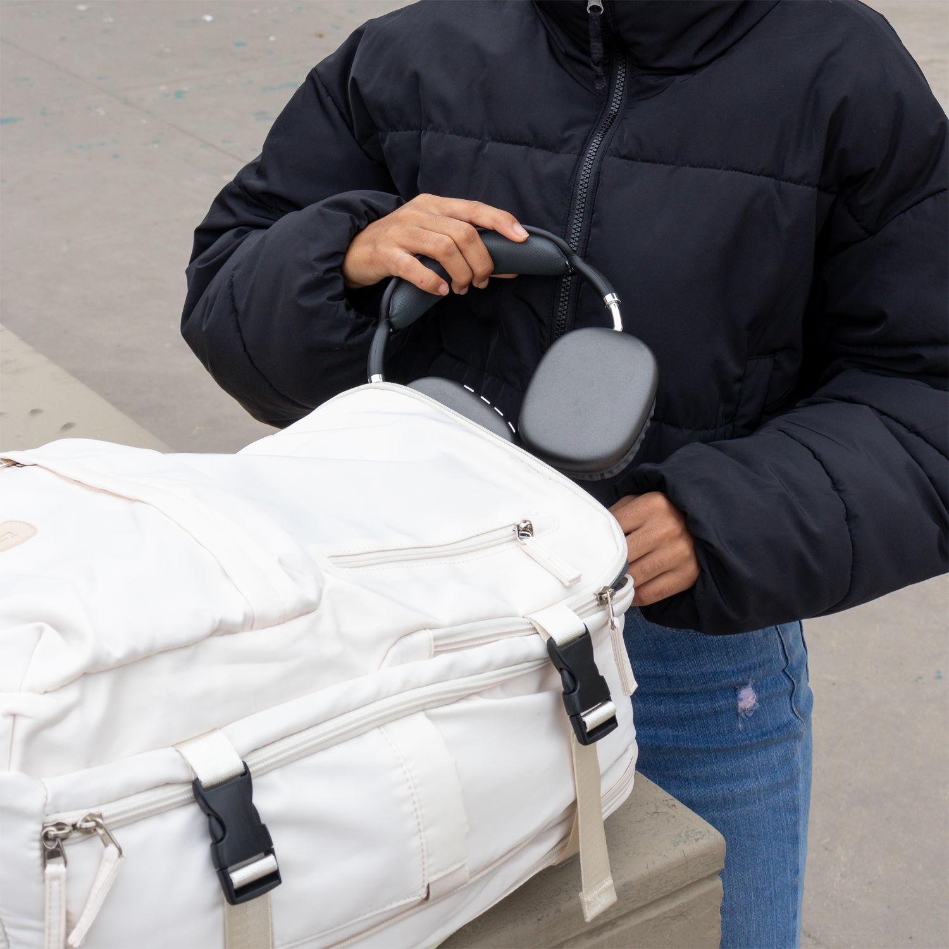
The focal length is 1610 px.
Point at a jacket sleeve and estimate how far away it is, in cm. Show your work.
Pixel: (290, 254)
Edge pixels: (252, 413), (358, 31)
Span in pixels = √((358 − 252)² + (413 − 31)²) = 396 px
Real span ≈ 32.0 cm
Distance = focal length × real span ÷ span in pixels = 1610 × 32.0 ÷ 396 = 130.1 cm
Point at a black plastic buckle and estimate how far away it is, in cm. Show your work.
Pixel: (236, 834)
Edge pixels: (225, 781), (252, 899)
Span in pixels = √((252 − 225)² + (899 − 781)²) = 121 px
Real span ≈ 6.3 cm
Distance = focal length × real span ÷ span in pixels = 1610 × 6.3 ÷ 121 = 83.8 cm
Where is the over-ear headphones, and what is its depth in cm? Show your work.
Pixel: (567, 376)
Edge pixels: (394, 279), (645, 433)
Span in pixels = √((645 − 394)² + (433 − 279)²) = 294 px
Real span ≈ 20.2 cm
Distance = focal length × real span ÷ span in pixels = 1610 × 20.2 ÷ 294 = 110.6 cm
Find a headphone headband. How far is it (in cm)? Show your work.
Pixel: (505, 261)
Edge pixels: (379, 316), (579, 257)
Span in pixels = √((579 − 379)² + (316 − 257)²) = 209 px
Real span ≈ 15.2 cm
Distance = focal length × real span ÷ span in pixels = 1610 × 15.2 ÷ 209 = 117.1 cm
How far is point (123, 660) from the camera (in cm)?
82.4
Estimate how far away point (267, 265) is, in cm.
124.7
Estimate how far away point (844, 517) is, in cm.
113.3
